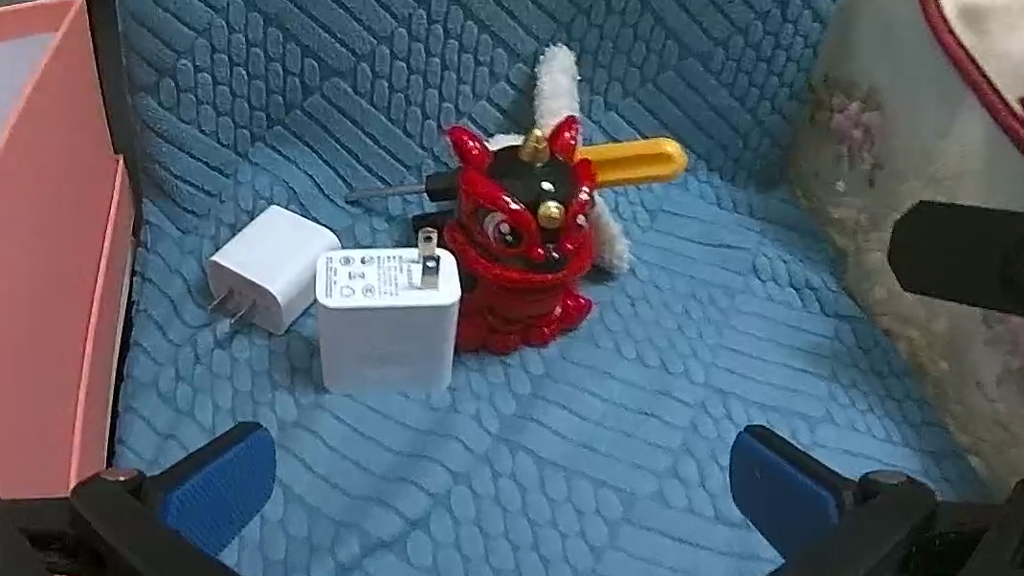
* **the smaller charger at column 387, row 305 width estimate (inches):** 2
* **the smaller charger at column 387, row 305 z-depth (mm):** 258
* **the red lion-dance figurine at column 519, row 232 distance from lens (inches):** 10
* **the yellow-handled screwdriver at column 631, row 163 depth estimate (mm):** 289
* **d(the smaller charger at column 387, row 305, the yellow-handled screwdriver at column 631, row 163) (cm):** 12
